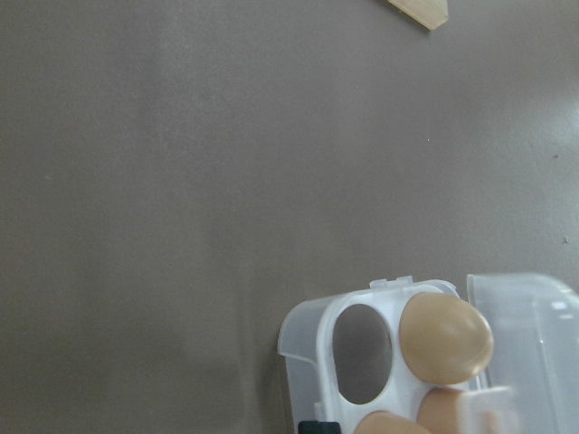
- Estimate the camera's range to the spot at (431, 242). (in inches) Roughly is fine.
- It's roughly 11 in from the lens.
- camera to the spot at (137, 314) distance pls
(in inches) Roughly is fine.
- Maybe 6 in.
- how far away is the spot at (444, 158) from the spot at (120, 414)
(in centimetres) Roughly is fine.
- About 27 cm.
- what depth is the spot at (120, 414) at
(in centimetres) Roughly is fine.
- 15 cm, roughly.
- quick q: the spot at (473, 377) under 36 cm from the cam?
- Yep
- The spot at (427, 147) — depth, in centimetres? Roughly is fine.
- Approximately 31 cm.
